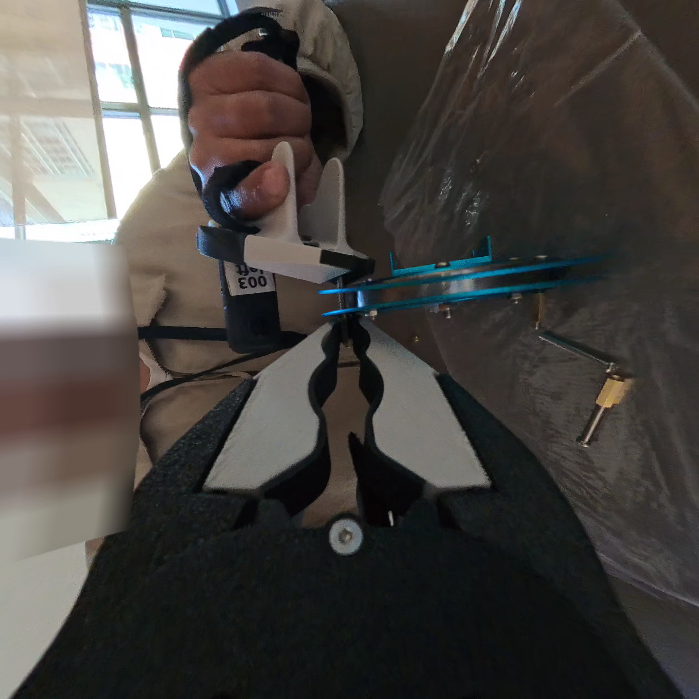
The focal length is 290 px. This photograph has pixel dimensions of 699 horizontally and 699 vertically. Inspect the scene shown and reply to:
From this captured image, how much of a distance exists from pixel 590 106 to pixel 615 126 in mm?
15

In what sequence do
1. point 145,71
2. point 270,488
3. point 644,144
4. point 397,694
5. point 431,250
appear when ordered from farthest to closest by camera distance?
1. point 145,71
2. point 431,250
3. point 644,144
4. point 270,488
5. point 397,694

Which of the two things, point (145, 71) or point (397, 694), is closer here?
point (397, 694)

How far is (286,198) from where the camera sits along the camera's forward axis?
137mm

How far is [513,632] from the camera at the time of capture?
41 mm

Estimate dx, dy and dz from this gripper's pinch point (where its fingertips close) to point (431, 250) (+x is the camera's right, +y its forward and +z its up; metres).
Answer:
(0.066, 0.081, 0.063)

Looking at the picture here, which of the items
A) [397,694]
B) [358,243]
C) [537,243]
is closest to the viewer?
[397,694]

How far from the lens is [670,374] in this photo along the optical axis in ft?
0.387

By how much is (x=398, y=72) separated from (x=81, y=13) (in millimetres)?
3540

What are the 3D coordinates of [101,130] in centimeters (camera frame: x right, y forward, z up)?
(-176.2, 208.6, 156.0)

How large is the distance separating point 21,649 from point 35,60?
3.407 m

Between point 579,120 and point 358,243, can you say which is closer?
point 579,120

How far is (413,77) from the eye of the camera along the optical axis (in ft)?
0.691

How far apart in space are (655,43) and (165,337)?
40.8cm

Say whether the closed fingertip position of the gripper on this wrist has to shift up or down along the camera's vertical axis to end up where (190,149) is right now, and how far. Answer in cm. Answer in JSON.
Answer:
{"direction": "up", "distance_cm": 10.8}

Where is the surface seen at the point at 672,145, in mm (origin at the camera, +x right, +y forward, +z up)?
(114, 104, 72)

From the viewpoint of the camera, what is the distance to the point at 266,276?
25.4cm

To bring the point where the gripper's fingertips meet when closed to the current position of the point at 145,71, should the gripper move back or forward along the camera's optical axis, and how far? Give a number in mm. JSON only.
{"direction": "forward", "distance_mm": 2275}

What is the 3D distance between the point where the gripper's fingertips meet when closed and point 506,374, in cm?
11.7

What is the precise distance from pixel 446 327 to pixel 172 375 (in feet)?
1.042

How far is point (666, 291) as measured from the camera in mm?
113

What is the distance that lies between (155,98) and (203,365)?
3221 mm

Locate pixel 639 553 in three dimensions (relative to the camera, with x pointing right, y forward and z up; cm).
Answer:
(14.1, 14.2, -9.9)

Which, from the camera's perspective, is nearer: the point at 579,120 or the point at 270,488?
the point at 270,488

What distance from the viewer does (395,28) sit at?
217 millimetres

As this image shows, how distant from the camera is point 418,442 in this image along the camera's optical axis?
7.3 cm

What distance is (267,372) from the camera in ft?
0.317
